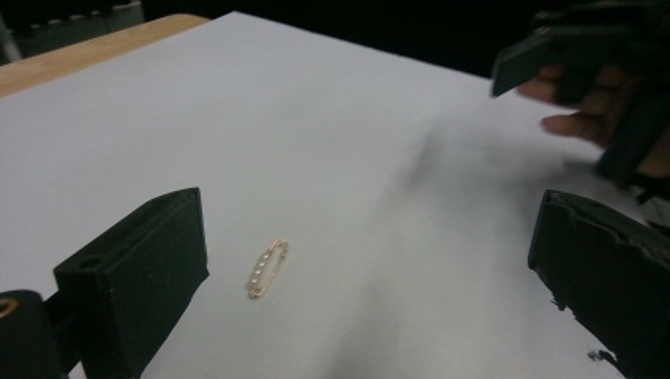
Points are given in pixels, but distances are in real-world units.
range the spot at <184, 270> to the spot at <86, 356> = 1 in
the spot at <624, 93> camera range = 9 in
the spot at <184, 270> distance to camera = 3 in
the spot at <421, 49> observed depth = 25 in
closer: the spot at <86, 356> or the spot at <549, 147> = the spot at <86, 356>
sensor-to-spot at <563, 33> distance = 8 in
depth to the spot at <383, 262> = 8 in
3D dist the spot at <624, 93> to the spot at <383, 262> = 8 in
